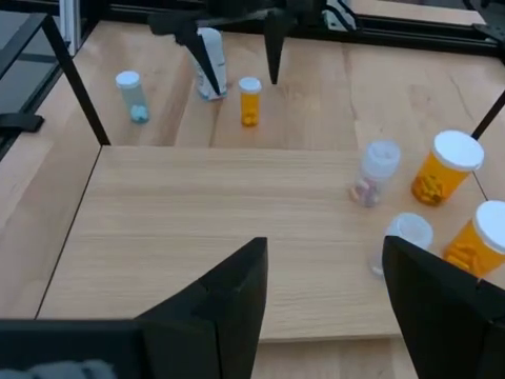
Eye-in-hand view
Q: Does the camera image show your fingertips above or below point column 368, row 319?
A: above
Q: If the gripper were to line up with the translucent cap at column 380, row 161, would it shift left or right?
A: right
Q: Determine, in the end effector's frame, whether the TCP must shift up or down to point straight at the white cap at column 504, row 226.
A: down
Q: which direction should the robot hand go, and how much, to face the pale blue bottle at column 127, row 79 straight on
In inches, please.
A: left 8.1 inches, then up 1.6 inches
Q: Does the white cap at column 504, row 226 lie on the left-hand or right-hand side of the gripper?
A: right
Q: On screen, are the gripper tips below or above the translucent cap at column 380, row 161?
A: below
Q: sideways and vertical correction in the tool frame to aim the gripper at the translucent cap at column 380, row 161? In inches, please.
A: right 2.5 inches, then down 0.9 inches
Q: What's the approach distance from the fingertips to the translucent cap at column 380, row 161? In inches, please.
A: 7.4 inches
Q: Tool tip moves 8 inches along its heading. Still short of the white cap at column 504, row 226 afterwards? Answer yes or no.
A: no
